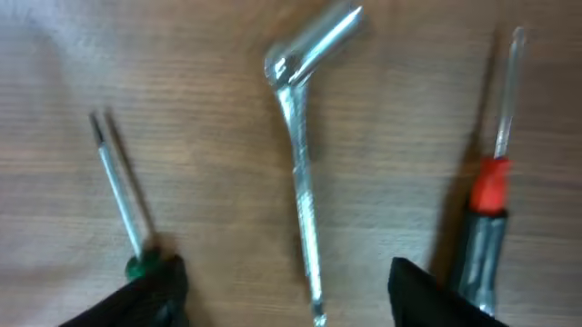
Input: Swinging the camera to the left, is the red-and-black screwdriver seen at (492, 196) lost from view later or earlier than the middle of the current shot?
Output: earlier
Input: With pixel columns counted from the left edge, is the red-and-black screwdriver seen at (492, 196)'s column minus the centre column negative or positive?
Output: positive
